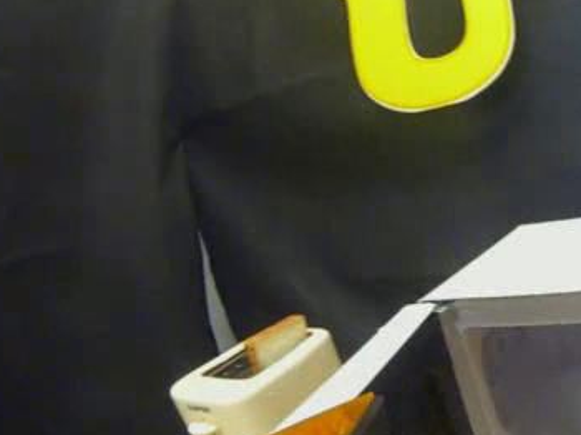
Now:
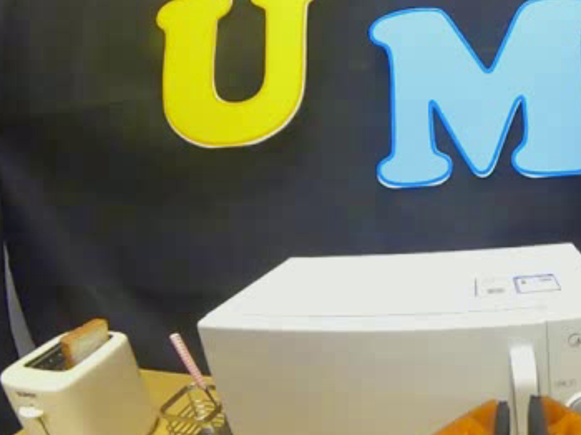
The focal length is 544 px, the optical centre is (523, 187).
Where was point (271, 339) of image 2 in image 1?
[503, 322]
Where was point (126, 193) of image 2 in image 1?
[328, 172]
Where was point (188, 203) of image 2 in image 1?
[395, 178]
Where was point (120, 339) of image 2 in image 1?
[321, 336]
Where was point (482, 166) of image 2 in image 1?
out of view
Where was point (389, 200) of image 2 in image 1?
out of view
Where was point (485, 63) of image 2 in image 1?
out of view
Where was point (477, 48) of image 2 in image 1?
out of view
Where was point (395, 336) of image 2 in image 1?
out of view
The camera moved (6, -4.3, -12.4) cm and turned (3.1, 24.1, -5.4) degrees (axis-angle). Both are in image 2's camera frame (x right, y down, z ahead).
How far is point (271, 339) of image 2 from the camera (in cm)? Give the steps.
In image 1: (503, 322)
Lens distortion: too large to triangulate
Estimated depth: about 42.8 cm
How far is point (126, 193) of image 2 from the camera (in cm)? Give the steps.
In image 1: (328, 172)
Lens distortion: too large to triangulate
Estimated depth: about 75.7 cm
